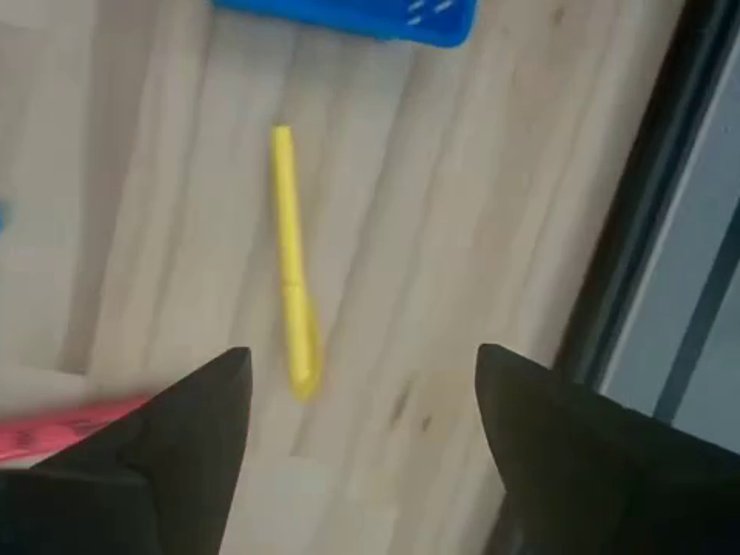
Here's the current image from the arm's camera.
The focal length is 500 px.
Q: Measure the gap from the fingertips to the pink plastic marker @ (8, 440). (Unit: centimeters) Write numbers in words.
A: Twenty-one centimetres.
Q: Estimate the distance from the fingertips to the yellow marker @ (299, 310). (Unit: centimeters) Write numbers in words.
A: Fourteen centimetres.
